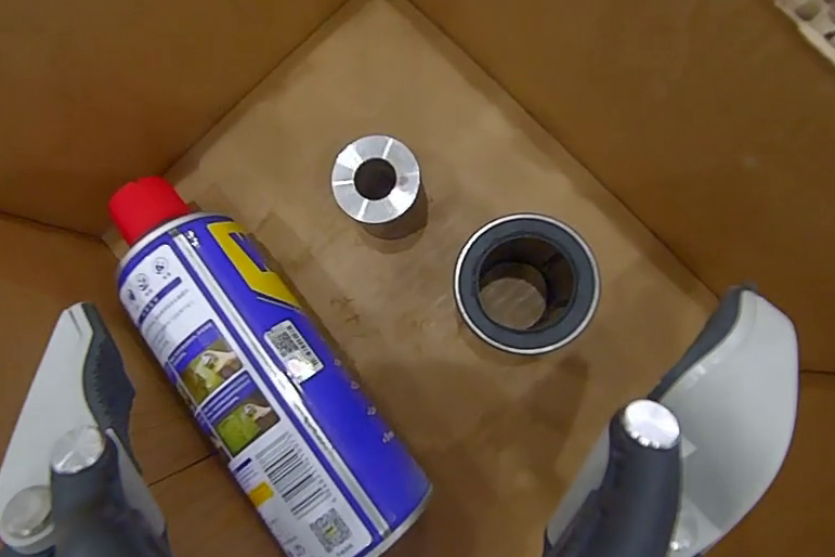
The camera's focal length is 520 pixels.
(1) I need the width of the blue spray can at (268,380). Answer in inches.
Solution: 2.4 in.
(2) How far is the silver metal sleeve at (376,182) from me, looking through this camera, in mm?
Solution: 230 mm.
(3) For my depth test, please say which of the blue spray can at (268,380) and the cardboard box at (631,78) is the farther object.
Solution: The blue spray can.
